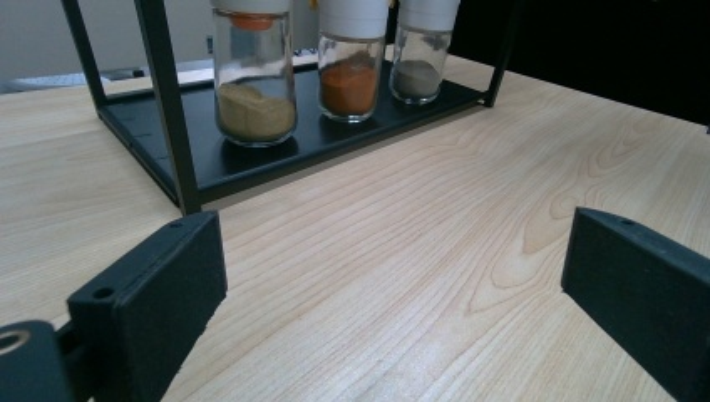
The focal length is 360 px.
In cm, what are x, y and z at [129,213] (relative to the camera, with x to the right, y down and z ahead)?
(-15.0, 0.9, 24.1)

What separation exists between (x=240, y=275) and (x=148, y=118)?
21.7 centimetres

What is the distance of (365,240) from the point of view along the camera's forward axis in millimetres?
239

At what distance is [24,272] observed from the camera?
193mm

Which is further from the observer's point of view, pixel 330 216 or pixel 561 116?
pixel 561 116

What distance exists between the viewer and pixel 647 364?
72mm

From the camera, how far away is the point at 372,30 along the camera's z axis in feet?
1.071

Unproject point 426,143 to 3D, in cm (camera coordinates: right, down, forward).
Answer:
(7.4, -5.8, 37.0)

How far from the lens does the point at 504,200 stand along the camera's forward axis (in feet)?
0.966

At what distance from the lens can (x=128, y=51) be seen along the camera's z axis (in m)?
1.382

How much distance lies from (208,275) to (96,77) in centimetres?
35.4

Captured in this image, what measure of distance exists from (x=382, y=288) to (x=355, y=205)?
0.269 feet

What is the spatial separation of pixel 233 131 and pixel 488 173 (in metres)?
0.224

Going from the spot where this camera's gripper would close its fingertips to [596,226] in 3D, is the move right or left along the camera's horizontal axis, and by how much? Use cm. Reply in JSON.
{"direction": "right", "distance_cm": 4.5}

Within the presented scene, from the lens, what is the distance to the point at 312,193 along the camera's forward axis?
279 mm

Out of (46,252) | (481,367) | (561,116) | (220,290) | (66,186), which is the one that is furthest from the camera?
(561,116)

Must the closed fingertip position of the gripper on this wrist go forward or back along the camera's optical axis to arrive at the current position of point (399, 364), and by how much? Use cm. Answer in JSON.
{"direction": "forward", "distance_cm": 5.5}

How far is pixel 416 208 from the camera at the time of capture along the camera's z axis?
0.896ft

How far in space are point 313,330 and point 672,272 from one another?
0.480ft

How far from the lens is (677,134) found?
0.455m

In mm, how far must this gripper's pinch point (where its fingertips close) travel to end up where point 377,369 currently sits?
87

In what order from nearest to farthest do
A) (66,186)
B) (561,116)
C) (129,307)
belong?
(129,307)
(66,186)
(561,116)

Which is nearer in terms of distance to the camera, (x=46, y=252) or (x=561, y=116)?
(x=46, y=252)

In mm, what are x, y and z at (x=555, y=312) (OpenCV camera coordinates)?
(112, 62, 201)

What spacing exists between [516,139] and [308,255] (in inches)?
11.32

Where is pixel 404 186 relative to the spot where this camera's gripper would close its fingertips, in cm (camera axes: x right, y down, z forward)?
(3.1, -1.8, 18.5)
